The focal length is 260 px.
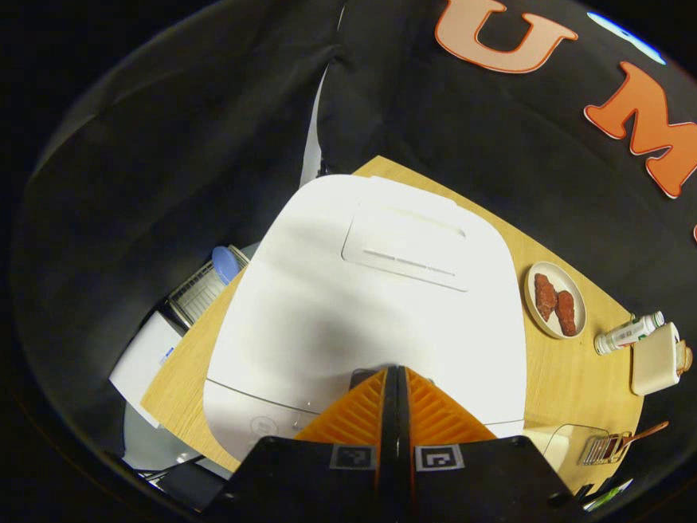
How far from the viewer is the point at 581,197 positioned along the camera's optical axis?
1.345ft

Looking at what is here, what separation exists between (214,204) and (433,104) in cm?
63.9

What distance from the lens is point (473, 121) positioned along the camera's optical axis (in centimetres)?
45.4

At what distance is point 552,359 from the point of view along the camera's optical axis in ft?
1.06

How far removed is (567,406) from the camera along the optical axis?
0.852 ft

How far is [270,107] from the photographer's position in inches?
19.70

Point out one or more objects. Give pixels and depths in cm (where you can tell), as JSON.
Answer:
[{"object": "white toaster", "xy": [654, 359]}, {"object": "chopstick holder", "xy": [604, 450]}, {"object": "white rice cooker", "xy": [362, 315], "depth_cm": 19.2}, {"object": "wooden spoon", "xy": [643, 434]}]

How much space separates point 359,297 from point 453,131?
1.797ft

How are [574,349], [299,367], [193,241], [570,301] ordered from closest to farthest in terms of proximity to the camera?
[299,367], [574,349], [570,301], [193,241]

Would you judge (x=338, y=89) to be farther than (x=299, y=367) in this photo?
Yes

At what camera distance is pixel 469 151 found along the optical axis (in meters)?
0.52

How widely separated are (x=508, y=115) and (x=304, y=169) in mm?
680

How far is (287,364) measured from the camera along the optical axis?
16.0 cm

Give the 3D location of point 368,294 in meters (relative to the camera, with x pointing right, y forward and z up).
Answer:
(0.016, 0.204, -0.030)

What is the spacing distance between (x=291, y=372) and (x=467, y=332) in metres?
0.15

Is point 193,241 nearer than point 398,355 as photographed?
No

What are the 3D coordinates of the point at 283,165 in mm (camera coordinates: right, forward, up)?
(-219, 747, 344)

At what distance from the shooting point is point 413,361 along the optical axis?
172 mm
